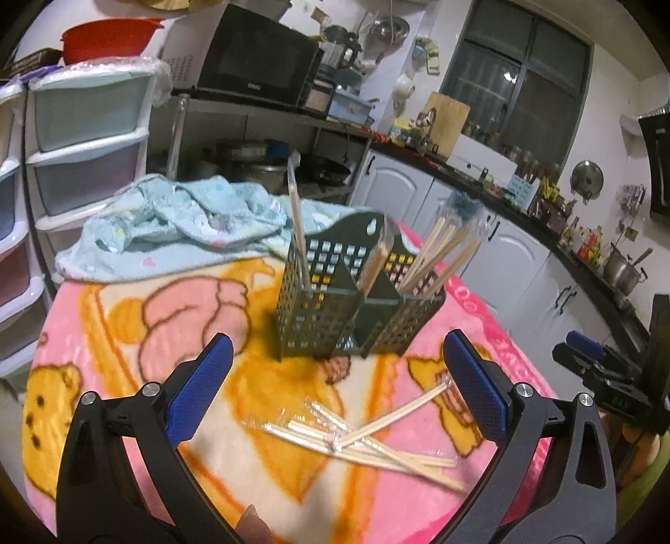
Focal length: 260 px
<question>Let me know the depth of the crumpled light blue cloth @ (184, 218). Use metres. A rough figure will do. Number only.</question>
<answer>0.36</answer>
<question>Let me know the depth of the dark green perforated utensil caddy @ (356, 301). Use metres. A rough figure will do. Number only.</question>
<answer>0.24</answer>
<question>Let me know the depth of the surface at (397, 250). Use metres. A rough figure will do. Number only.</question>
<answer>0.31</answer>
<question>Let me know the depth of the surface at (453, 142). Use metres. A rough figure will do. Number only.</question>
<answer>1.60</answer>
<question>Let me know the depth of the surface at (433, 284). Use metres. A rough figure will do. Number only.</question>
<answer>0.29</answer>
<question>Let me know the depth of the surface at (349, 171). Use metres. A rough figure will do. Number only.</question>
<answer>1.42</answer>
<question>Quick one: depth of the surface at (141, 427)? Use metres. A rough figure will do. Number only.</question>
<answer>0.05</answer>
<question>Compute the depth of the surface at (409, 427) in camera coordinates. Use metres. A rough figure will do. Number only.</question>
<answer>0.24</answer>
